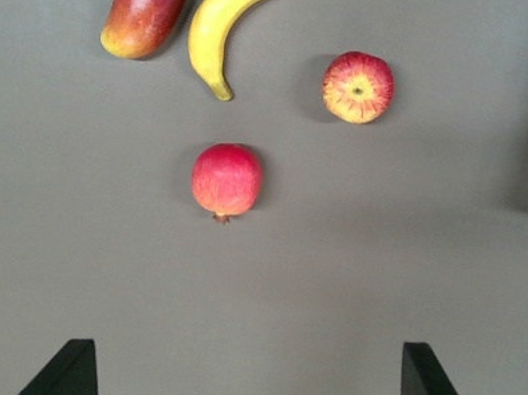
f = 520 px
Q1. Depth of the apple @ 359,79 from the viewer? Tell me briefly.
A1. About 51.9cm.

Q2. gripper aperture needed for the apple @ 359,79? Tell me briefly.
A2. Just about 7.2cm.

